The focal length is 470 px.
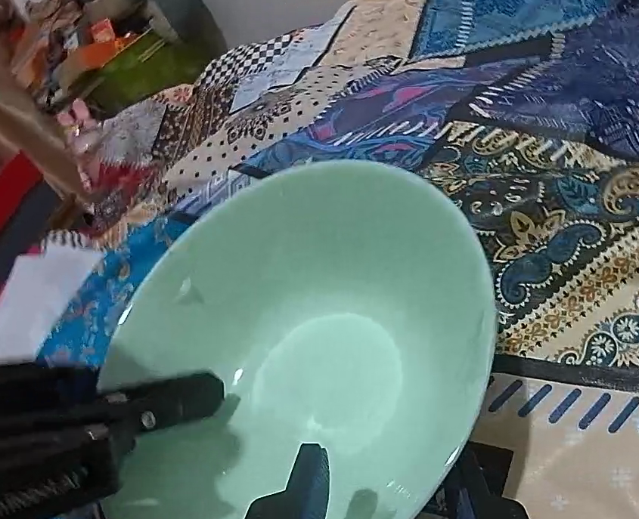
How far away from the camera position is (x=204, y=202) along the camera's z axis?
328mm

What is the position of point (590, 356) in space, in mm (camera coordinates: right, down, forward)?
(88, 29, 131)

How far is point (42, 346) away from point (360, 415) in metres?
0.287

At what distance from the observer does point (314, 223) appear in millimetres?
180

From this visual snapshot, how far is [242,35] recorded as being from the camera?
158.9 cm

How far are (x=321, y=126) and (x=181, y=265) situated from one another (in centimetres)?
18.6

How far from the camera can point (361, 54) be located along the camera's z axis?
22.99 inches

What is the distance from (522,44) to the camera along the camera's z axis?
1.385ft

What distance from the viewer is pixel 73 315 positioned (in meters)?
0.319

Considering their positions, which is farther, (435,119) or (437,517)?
(435,119)

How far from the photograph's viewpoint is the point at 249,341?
7.61 inches

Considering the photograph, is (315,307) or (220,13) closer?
(315,307)

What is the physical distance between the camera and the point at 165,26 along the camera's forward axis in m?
1.403

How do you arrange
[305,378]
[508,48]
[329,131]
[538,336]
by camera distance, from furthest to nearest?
[508,48], [329,131], [305,378], [538,336]

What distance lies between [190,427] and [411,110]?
0.245 metres

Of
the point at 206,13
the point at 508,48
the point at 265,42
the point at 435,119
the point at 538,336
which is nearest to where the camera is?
the point at 538,336

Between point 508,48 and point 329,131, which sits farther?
point 508,48

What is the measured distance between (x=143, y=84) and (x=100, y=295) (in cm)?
132.4

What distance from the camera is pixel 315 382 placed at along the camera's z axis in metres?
0.173

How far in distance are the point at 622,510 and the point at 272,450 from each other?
0.123 metres

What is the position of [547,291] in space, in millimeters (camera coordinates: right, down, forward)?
(80, 9, 152)

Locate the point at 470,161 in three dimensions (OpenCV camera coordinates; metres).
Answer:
(0.082, -0.057, 0.250)

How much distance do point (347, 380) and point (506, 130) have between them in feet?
0.584
